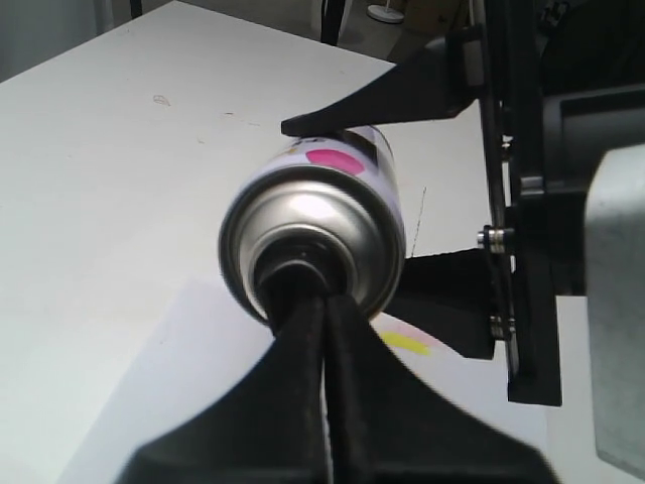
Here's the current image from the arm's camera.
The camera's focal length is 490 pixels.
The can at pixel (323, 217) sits 15 cm from the camera.
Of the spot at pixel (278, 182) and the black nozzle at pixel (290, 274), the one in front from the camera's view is the black nozzle at pixel (290, 274).
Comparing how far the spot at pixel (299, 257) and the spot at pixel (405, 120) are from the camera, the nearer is the spot at pixel (299, 257).
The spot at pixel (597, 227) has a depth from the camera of 10 cm.
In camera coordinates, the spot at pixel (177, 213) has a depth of 39 cm.
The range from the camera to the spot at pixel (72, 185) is 40 cm.
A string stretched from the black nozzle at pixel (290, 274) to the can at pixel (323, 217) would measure 2 cm.
